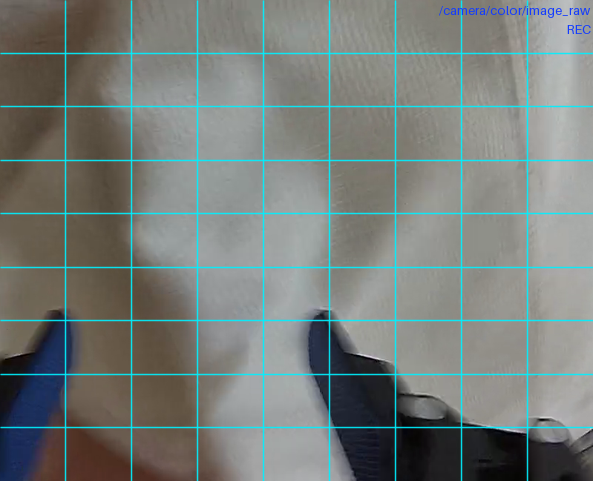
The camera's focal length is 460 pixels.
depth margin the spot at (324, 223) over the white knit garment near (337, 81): 2.3 cm.
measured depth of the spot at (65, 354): 9.7 cm.
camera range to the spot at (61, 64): 11.7 cm.
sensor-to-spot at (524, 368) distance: 27.6 cm.
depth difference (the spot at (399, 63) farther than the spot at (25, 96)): 2.9 cm.
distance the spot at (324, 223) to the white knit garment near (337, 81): 5.0 cm.
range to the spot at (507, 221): 20.7 cm.
